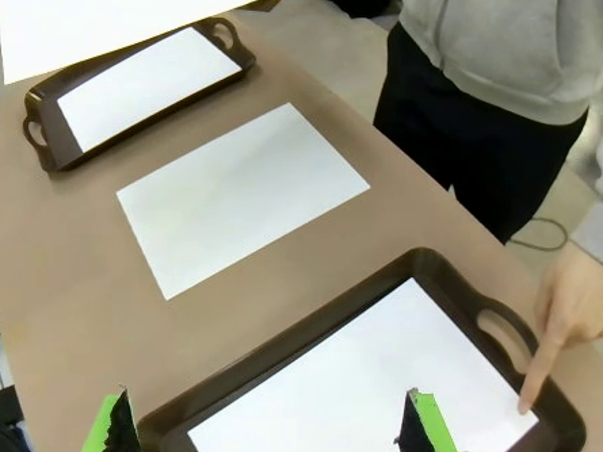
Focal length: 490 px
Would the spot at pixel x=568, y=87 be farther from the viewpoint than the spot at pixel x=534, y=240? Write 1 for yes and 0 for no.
0

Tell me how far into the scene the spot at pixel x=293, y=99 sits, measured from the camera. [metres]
0.746 metres

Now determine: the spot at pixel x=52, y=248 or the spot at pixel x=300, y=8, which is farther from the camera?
The spot at pixel x=300, y=8

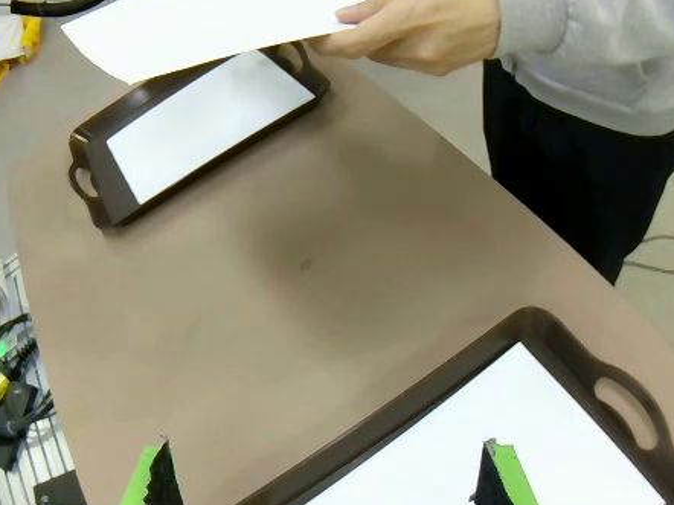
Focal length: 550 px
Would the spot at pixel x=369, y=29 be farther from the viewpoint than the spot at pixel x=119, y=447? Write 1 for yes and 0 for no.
0

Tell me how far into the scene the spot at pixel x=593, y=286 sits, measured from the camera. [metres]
0.536 metres

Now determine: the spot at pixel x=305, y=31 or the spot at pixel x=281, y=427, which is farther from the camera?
The spot at pixel x=281, y=427

